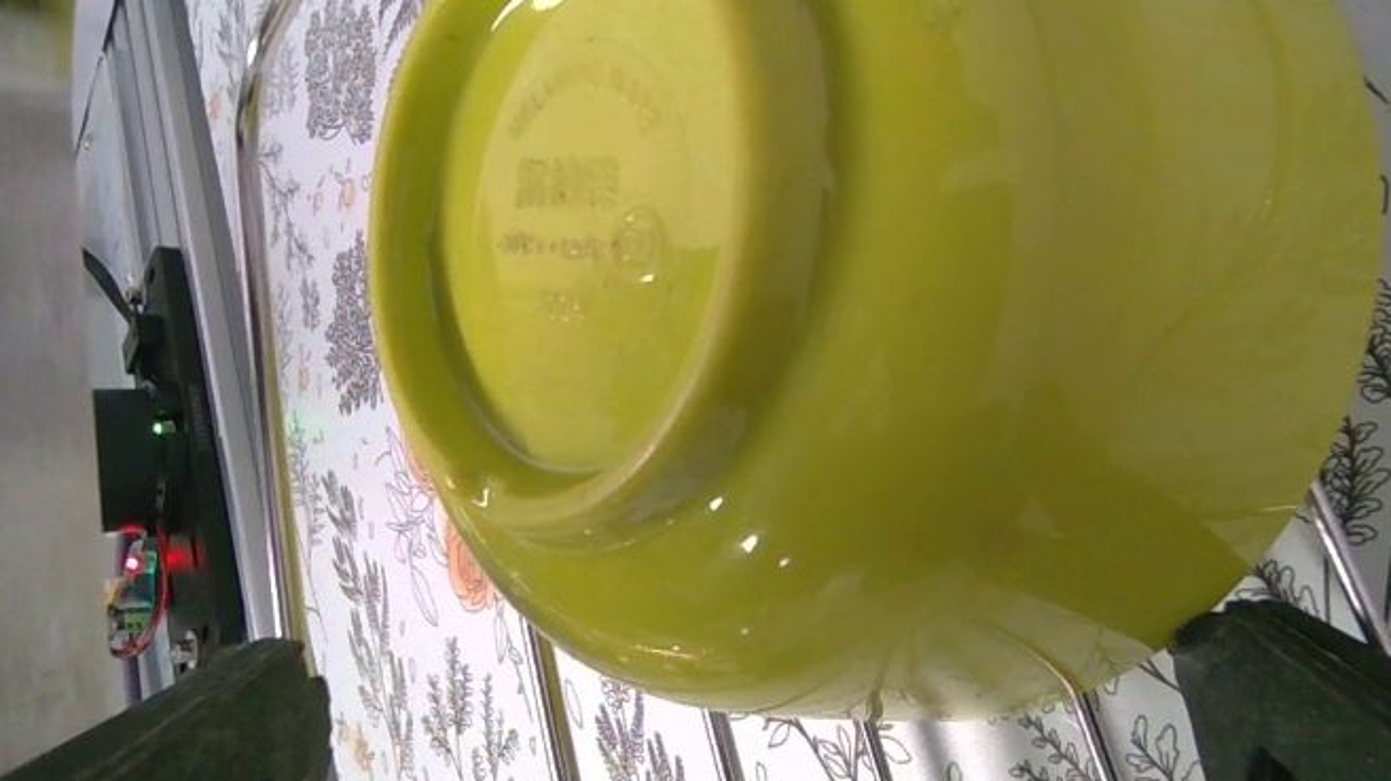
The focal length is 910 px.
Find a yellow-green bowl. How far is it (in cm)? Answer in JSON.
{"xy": [877, 212], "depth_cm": 6.9}
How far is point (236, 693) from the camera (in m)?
0.078
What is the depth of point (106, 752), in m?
0.065
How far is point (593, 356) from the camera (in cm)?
8.7
